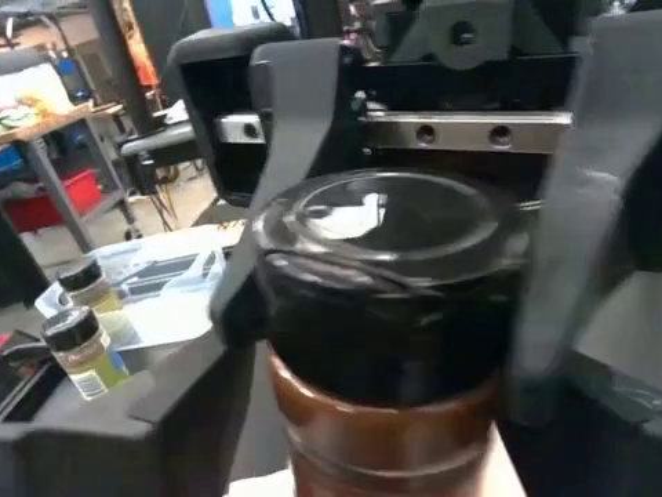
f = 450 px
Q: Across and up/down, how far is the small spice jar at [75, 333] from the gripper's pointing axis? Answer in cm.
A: left: 23 centimetres, down: 14 centimetres
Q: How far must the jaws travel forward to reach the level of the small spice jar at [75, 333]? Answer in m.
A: 0.24 metres
